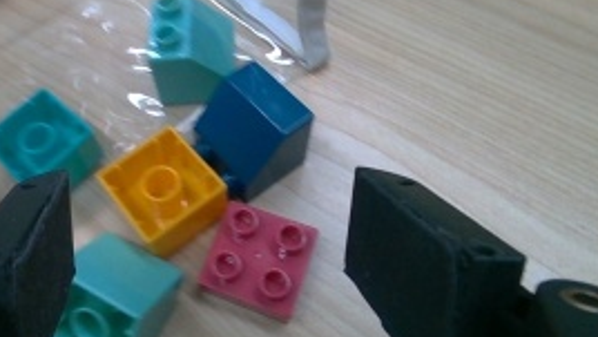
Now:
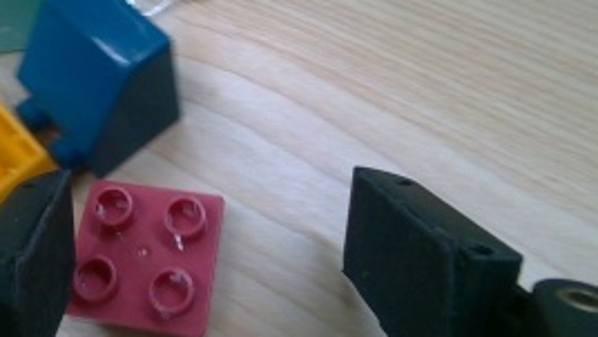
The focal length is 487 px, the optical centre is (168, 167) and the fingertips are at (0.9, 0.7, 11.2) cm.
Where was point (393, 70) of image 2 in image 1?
[464, 137]
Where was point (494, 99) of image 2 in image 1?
[541, 164]
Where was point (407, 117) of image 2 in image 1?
[473, 173]
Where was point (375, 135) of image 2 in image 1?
[448, 185]
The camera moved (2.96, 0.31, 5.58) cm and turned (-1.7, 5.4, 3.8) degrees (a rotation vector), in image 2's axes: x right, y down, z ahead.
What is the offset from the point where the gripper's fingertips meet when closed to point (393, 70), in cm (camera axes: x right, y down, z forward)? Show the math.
Match in image 1: (464, 137)
Lens distortion: small
Corrected for the turn = (464, 137) rotated by (1.7, -5.4, -3.8) degrees = (402, 107)
Shift in y = 107 − 70 = 37 px
Pixels from centre = 107 − 167 = -60 px
Depth = (focal length × move down − pixels from centre × move ahead) / shift = (487 × 0.31 − (-60) × 5.58) / 37 = (150.97 − (-334.8)) / 37 = 485.77 / 37 = 13.1 cm
Right of the camera = (x − centre x) × depth / focal length = (393 − 168) × 13.1 / 487 = 6.1 cm
Down from the camera = (y − centre y) × depth / focal length = (70 − 167) × 13.1 / 487 = -2.6 cm
From the fingertips = (right, down, depth) − fingertips = (6.1, -2.6, 13.1) − (0.9, 0.7, 11.2) = (5.2, -3.3, 1.9) cm
Between the fingers? no
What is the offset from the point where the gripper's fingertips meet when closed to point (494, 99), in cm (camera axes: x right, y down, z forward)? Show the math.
Match in image 1: (541, 164)
Lens distortion: small
Corrected for the turn = (541, 164) rotated by (1.7, -5.4, -3.8) degrees = (472, 128)
Shift in y = 128 − 99 = 29 px
Pixels from centre = 128 − 167 = -39 px
Depth = (focal length × move down − pixels from centre × move ahead) / shift = (487 × 0.31 − (-39) × 5.58) / 29 = (150.97 − (-217.62)) / 29 = 368.59 / 29 = 12.7 cm
Right of the camera = (x − centre x) × depth / focal length = (494 − 168) × 12.7 / 487 = 8.5 cm
Down from the camera = (y − centre y) × depth / focal length = (99 − 167) × 12.7 / 487 = -1.8 cm
From the fingertips = (right, down, depth) − fingertips = (8.5, -1.8, 12.7) − (0.9, 0.7, 11.2) = (7.6, -2.5, 1.5) cm
Between the fingers? no
